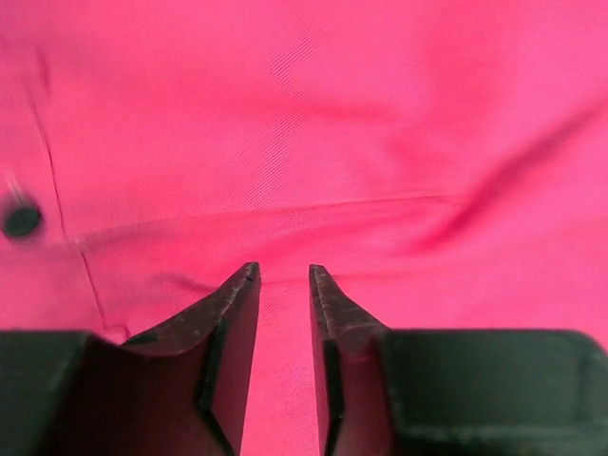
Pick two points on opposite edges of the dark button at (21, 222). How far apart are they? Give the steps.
True span ≈ 1.5 cm
Edges: (15, 209), (28, 235)
Apparent span = √((28 − 15)² + (235 − 209)²) = 29 px
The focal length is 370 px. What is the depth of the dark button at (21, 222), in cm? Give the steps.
Distance = focal length × true span / apparent span = 370 × 1.5 / 29 = 19.1 cm
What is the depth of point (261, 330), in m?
0.228
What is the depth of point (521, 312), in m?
0.266
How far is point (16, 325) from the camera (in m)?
0.202
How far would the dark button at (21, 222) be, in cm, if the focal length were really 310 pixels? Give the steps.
Distance = focal length × true span / apparent span = 310 × 1.5 / 29 = 16.0 cm
